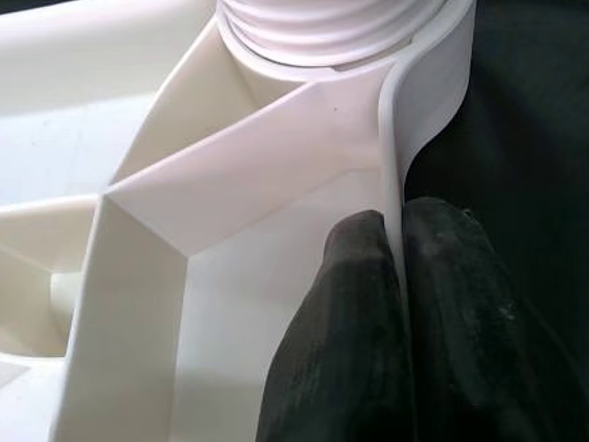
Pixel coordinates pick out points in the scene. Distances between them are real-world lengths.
Prompt: What distance separates the point at (x=179, y=324) from the point at (x=58, y=134)?
Response: 4 in.

Prompt: Has the point at (x=233, y=351) got more than 8 in of space between it and the camera?
Response: No.

Prompt: Where along the depth axis is the point at (x=406, y=43), counting from the camera?
Response: 4 in.

Prompt: depth check: the point at (x=419, y=435) vs the point at (x=179, y=324), which is farther
Response: The point at (x=179, y=324).

